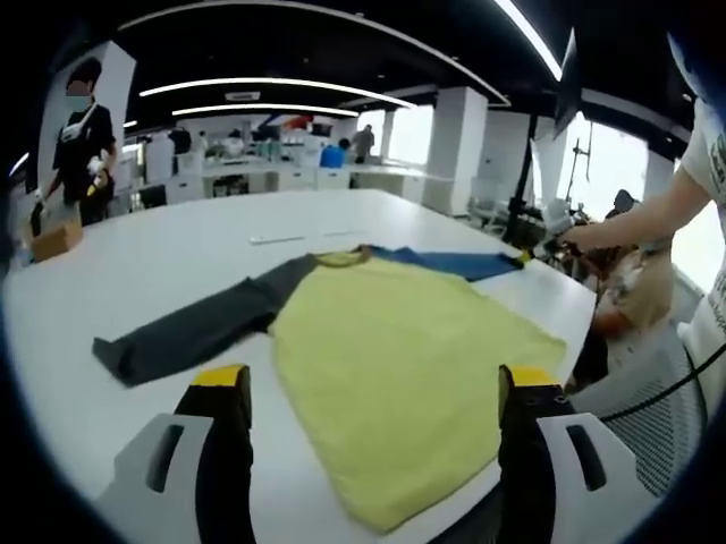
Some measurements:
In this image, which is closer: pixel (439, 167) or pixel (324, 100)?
Looks like pixel (439, 167).
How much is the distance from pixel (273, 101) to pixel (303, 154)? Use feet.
Looks like 15.2 ft.
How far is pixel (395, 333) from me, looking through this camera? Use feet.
It's roughly 1.0 ft from the lens.
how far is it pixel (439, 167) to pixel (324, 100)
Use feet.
Close to 12.8 ft.
